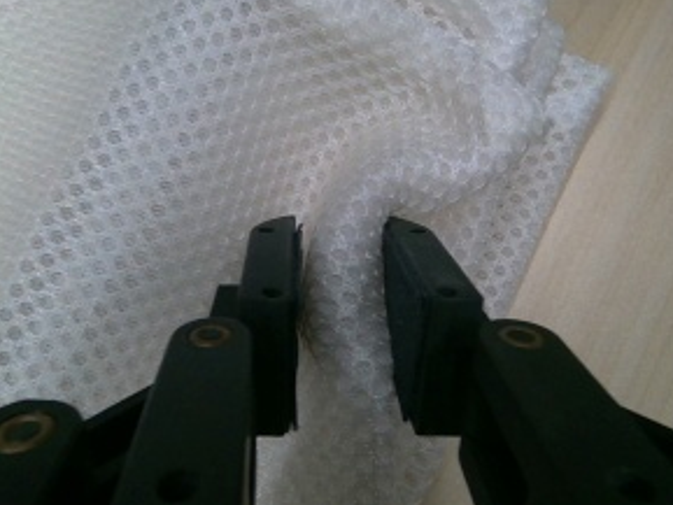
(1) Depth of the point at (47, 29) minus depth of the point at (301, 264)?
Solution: 2.8 centimetres.
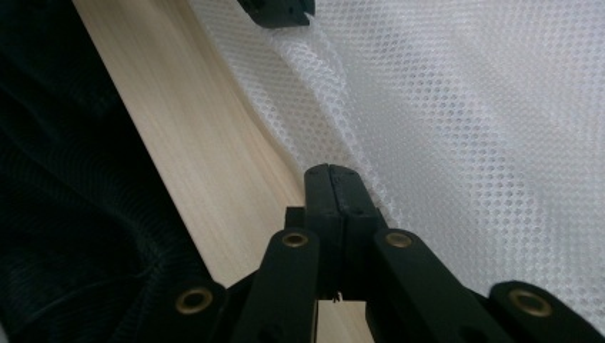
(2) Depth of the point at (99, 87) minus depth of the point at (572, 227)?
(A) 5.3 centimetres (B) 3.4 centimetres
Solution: A
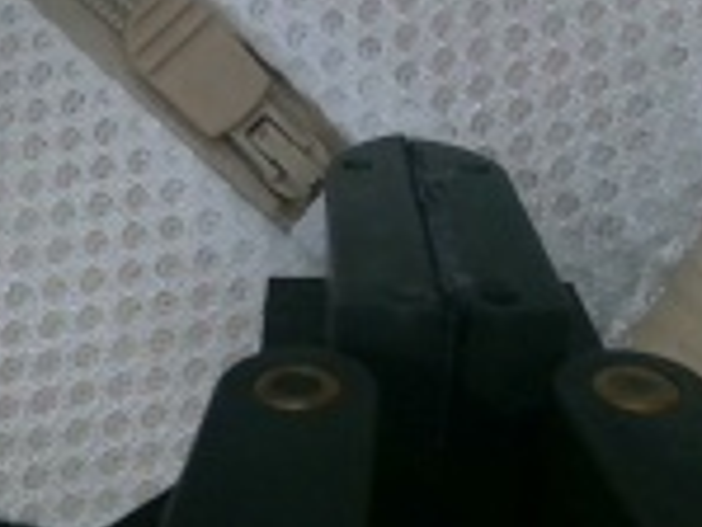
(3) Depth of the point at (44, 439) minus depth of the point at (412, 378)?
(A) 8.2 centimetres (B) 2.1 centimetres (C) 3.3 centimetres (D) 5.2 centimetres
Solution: D
